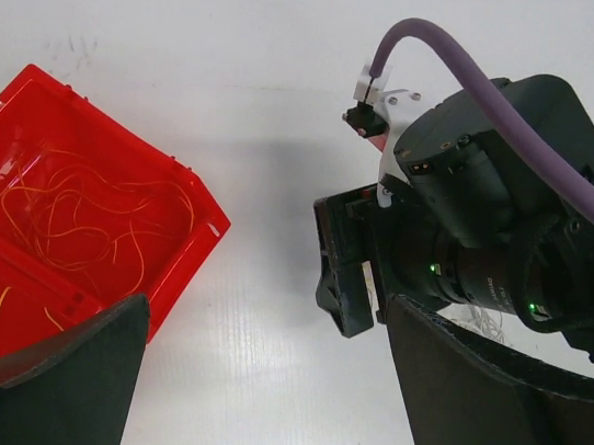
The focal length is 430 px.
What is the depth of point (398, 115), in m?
0.25
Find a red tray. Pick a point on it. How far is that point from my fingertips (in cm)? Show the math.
Where the fingertips would meet: at (266, 304), depth ≈ 14.9 cm
Red tray: at (101, 219), depth ≈ 35.6 cm
Forward = object depth - fingertip depth = 35.6 - 14.9 = 20.7 cm
Right of the fingertips ≈ -13.9 cm
Down from the fingertips ≈ -4.6 cm
Distance = √(forward² + right² + down²) = √(20.7² + (-13.9)² + (-4.6)²) = 25.4 cm
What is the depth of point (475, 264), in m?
0.21
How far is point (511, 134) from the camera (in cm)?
13.9
